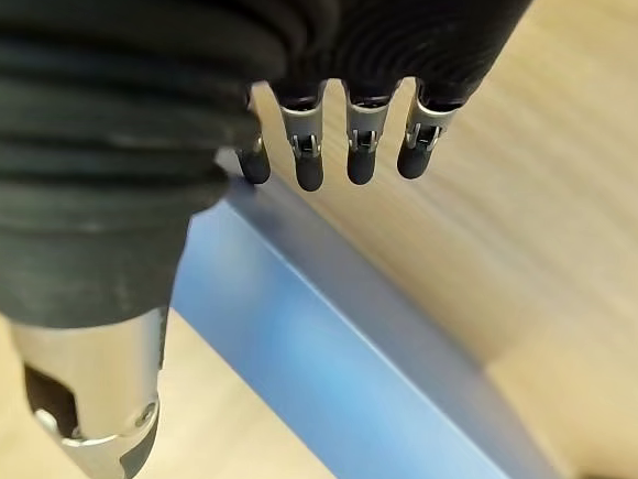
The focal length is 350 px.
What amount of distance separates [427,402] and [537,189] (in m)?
0.149

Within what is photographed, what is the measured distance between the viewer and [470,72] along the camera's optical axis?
8.8cm

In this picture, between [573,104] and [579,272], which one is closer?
[573,104]

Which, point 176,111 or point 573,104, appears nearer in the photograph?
point 176,111

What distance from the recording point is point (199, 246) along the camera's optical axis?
14.7 cm

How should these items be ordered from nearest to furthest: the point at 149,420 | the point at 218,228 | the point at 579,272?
the point at 149,420 < the point at 218,228 < the point at 579,272

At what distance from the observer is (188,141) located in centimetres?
5.0

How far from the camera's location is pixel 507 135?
7.77 inches

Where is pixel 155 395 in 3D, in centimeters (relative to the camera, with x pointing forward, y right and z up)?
(8.4, -4.2, -4.0)

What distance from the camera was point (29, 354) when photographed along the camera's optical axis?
5.7cm

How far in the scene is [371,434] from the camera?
0.425 ft

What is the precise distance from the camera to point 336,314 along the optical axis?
0.118 meters

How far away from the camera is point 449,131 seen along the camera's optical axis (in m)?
0.215

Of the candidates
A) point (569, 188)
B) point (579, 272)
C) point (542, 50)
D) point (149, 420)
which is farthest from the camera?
point (579, 272)

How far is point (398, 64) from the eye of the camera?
79 mm

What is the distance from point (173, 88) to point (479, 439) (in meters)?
0.145

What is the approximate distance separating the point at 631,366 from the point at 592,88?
19.4 centimetres

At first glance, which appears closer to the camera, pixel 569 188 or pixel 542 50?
pixel 542 50

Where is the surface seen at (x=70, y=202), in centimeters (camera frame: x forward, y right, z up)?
(4.4, -3.3, 0.5)

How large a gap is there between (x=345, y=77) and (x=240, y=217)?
6.4cm

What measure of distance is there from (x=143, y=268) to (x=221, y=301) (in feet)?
0.345

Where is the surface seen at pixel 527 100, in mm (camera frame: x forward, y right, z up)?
(181, 101, 67)

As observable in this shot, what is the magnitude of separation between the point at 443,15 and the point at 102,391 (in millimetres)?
96
